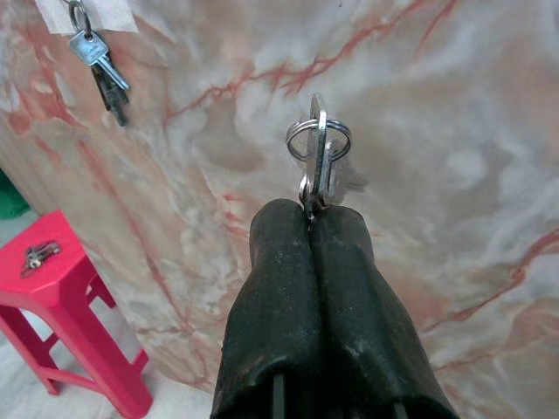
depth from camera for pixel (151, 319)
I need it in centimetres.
Approximately 58.9 centimetres.
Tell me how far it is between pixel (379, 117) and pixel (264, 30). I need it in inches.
It comes to 3.9 inches.
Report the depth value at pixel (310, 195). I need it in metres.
About 0.103 metres from the camera.
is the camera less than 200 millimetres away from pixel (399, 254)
Nope.
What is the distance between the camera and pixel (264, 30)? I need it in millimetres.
Depth: 243 millimetres.
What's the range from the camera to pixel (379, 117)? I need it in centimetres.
The camera is 24.4 centimetres from pixel (379, 117).
